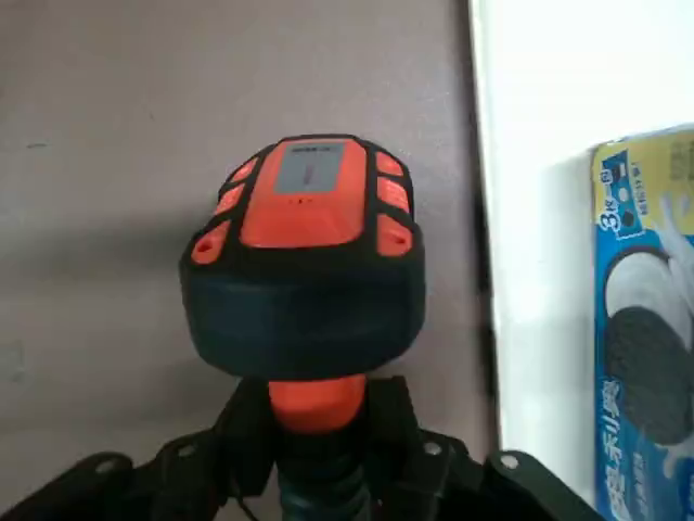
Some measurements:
Estimate the camera's range to the barcode scanner located at <305, 216>. (in centimeters) Tell me briefly.
=> 9.6 centimetres from the camera.
Estimate the camera's range to the point at <497, 327>. (in centimeters) Tell me briefly.
=> 18.9 centimetres from the camera.
Estimate the camera's range to the point at <58, 21>. (in centimeters) Tell me briefly.
=> 17.7 centimetres from the camera.
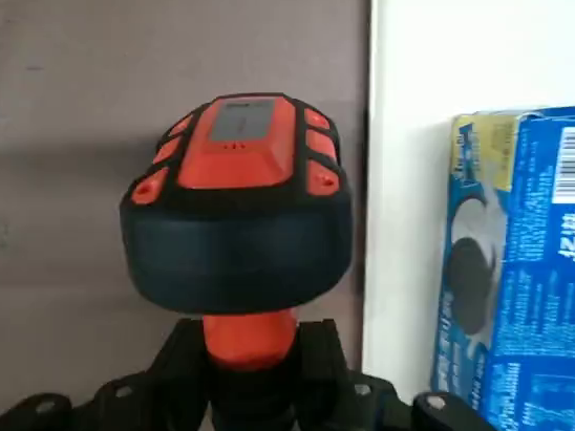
Estimate the camera's range to the point at <440, 220>. (in centimeters) Tell me briefly.
=> 24.3 centimetres from the camera.
Estimate the camera's range to the tray located at <420, 49>. (in centimeters) Tell me briefly.
=> 22.1 centimetres from the camera.
Estimate the camera's range to the point at <401, 315>. (in centimeters) Tell me briefly.
=> 25.8 centimetres from the camera.
